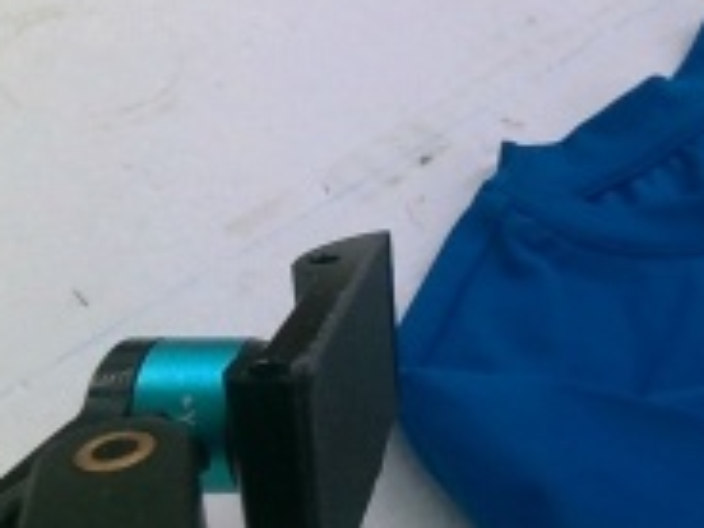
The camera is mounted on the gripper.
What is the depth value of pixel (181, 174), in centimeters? 23cm
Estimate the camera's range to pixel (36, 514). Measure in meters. 0.07m
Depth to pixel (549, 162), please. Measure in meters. 0.23m
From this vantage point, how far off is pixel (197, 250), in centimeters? 22cm
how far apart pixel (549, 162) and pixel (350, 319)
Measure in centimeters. 16cm
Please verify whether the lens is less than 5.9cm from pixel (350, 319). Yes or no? no
